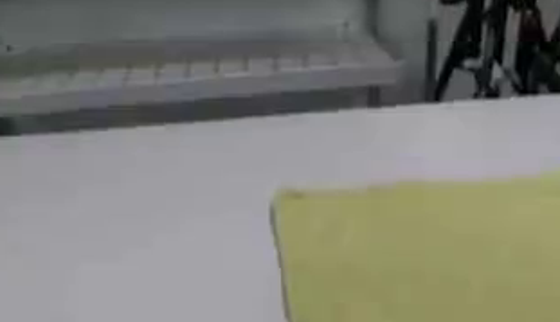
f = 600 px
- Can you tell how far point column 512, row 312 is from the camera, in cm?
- about 33.0 centimeters
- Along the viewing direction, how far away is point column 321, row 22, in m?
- about 1.478 meters
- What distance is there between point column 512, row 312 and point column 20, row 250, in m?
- about 0.348 meters
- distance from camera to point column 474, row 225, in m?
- about 0.424 meters
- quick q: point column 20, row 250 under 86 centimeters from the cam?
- yes
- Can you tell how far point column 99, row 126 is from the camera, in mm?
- about 1496 millimeters
